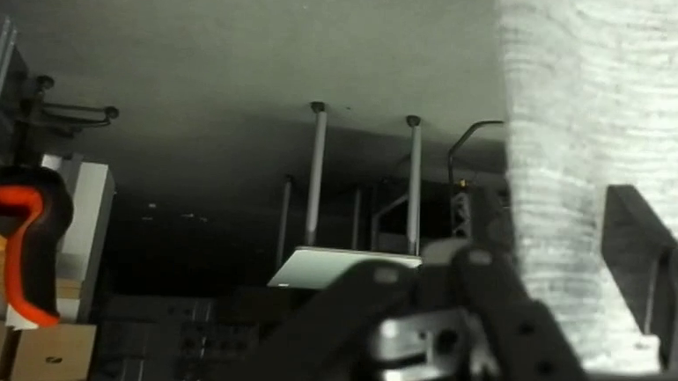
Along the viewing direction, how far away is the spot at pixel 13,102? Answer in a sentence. Along the camera's viewing axis, the spot at pixel 13,102 is 344.5 cm out.
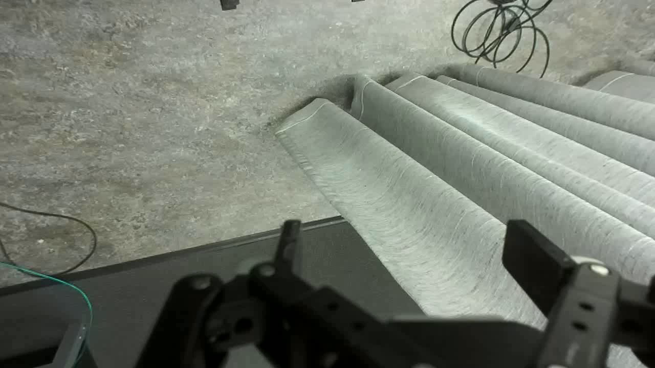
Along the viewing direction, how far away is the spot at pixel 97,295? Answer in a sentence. Along the camera's viewing axis, the spot at pixel 97,295 is 164.9 cm out.
